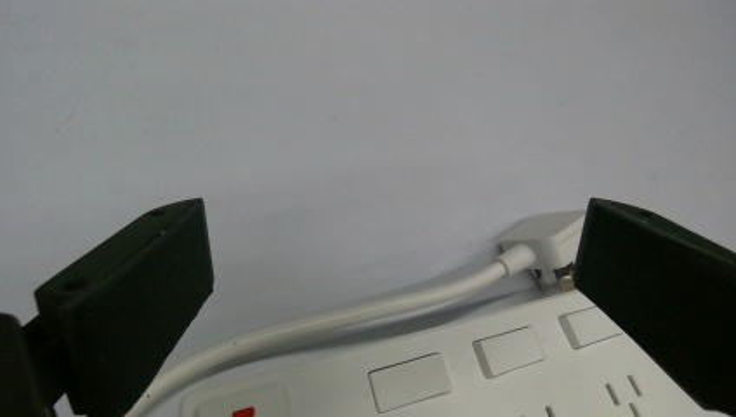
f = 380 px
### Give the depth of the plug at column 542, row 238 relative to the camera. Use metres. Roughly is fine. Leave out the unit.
0.17

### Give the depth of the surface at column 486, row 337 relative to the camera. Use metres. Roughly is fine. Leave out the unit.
0.15

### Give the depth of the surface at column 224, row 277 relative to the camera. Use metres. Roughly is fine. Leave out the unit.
0.16

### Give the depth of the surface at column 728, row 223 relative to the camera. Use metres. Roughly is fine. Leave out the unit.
0.25

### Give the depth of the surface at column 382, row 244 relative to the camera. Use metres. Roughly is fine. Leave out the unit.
0.19

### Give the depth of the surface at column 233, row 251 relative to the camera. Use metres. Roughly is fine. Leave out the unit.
0.17

